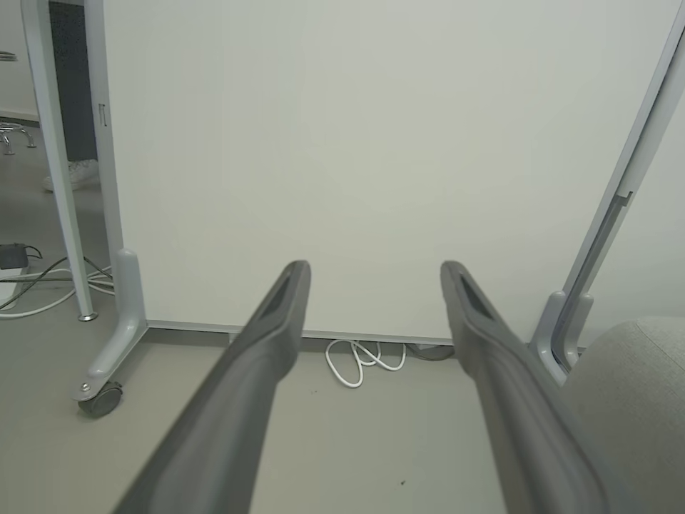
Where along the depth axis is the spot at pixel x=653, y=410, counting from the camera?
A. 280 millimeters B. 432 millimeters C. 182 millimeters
B
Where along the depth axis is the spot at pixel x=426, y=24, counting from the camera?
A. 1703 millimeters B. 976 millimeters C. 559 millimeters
C
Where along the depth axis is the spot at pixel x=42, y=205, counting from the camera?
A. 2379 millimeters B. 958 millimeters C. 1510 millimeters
C
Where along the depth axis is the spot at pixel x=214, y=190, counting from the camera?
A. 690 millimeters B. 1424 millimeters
A
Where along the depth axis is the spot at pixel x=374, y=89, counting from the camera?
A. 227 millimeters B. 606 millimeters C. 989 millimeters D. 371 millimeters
B
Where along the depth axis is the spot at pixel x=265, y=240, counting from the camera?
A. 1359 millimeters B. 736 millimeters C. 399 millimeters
B
